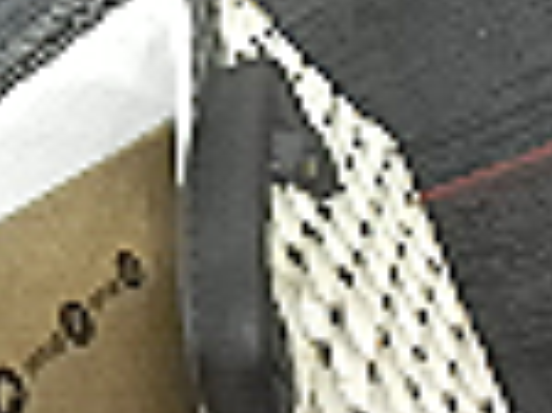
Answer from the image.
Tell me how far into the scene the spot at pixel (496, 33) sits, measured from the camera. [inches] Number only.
25.1
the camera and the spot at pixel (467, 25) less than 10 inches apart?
no
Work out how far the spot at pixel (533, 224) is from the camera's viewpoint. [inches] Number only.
24.7
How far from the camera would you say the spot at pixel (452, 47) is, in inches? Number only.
25.7
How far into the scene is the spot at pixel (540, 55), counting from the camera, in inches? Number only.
24.6
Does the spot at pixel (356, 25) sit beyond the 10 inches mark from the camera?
yes
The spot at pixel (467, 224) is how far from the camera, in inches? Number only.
25.6
